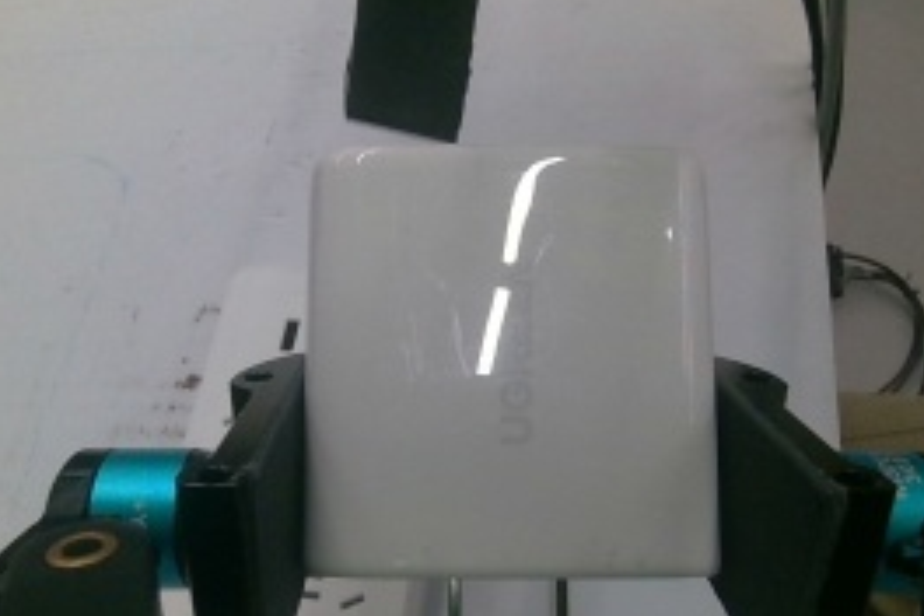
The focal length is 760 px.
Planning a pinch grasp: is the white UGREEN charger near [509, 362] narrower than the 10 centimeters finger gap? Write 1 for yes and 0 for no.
1

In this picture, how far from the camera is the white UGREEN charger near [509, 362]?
9.3 centimeters

